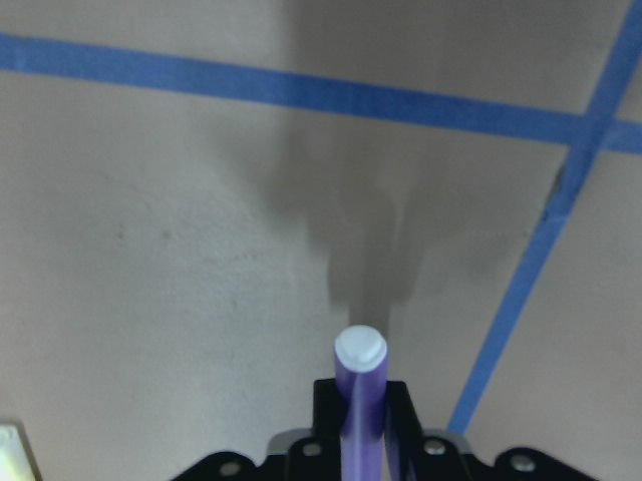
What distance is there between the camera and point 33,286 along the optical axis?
0.167 m

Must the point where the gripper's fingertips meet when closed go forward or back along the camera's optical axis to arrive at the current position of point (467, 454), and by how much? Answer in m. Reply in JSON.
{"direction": "back", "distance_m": 0.043}

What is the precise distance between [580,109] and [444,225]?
2.17 inches

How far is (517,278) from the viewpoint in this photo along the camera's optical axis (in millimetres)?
178

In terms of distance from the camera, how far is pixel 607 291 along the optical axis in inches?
7.25

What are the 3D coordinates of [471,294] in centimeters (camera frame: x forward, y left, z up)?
(18.1, -5.8, -2.0)

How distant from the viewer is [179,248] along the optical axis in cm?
16.3

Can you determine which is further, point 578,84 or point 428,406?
point 428,406

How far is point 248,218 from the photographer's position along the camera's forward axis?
0.519ft

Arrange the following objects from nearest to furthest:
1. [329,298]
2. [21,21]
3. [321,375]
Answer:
[21,21]
[329,298]
[321,375]

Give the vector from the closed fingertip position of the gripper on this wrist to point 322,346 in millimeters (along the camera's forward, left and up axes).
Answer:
(30, 13, 15)

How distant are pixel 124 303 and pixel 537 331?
6.47 inches

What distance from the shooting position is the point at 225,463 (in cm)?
10.5

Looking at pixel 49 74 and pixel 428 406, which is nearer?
pixel 49 74

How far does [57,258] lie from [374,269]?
0.112 meters

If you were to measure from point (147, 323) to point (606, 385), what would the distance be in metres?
0.203

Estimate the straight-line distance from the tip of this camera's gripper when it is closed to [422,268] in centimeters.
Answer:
5.5

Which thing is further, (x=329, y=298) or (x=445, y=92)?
(x=329, y=298)

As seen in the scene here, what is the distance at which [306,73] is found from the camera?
135 millimetres

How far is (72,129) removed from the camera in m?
0.140

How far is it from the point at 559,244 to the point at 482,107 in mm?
63

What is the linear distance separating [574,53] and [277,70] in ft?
0.286

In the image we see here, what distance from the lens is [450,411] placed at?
21.6 centimetres

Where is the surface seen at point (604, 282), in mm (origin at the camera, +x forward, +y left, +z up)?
(182, -110, -16)

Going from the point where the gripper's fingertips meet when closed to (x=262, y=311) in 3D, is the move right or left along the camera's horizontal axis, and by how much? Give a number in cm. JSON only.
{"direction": "left", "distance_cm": 3.6}

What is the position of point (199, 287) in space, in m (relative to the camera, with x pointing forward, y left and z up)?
(0.172, 0.046, -0.017)

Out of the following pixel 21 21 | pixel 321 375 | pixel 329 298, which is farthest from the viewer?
pixel 321 375
